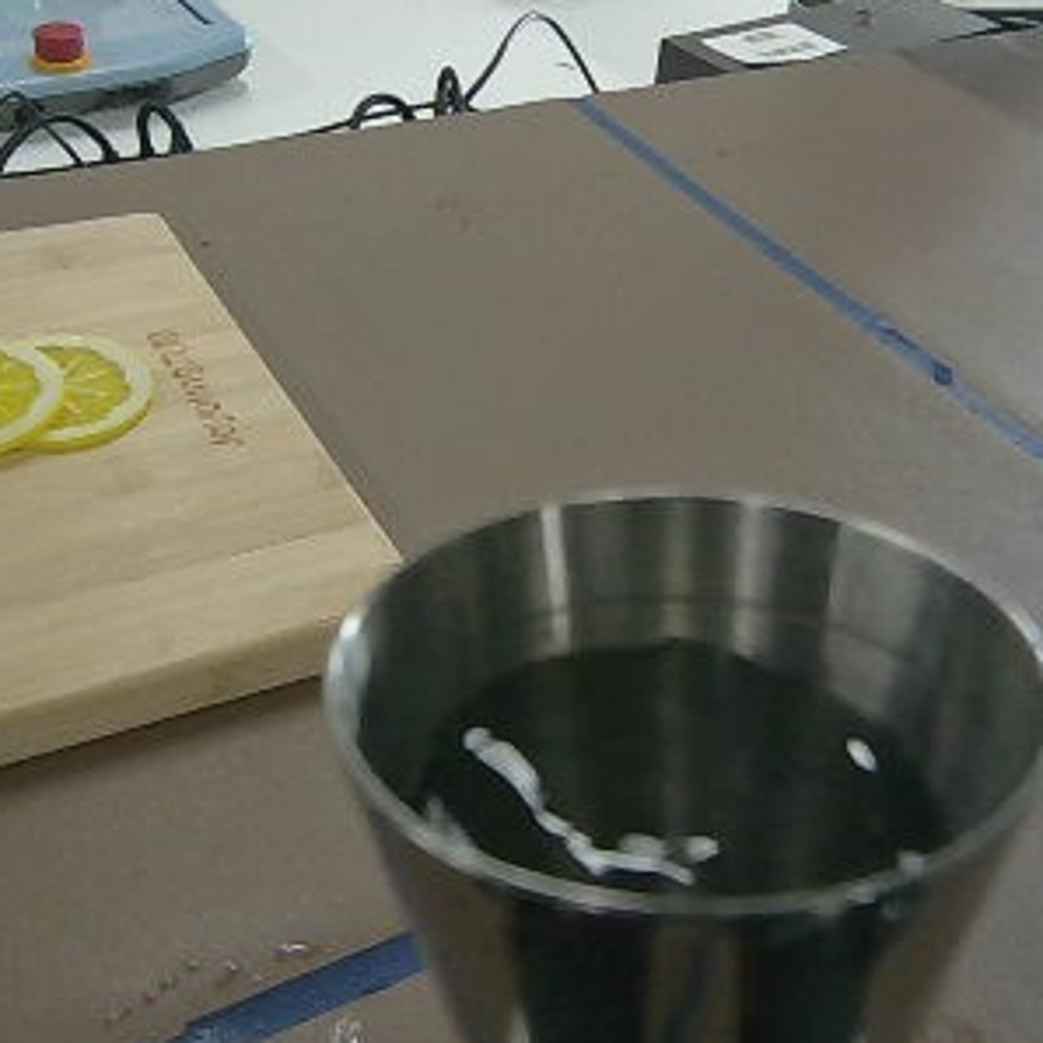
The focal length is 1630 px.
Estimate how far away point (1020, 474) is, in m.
0.547
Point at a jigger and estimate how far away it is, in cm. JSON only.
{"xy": [691, 754], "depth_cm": 14.8}
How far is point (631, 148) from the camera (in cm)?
74.5
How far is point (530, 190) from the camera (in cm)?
69.5
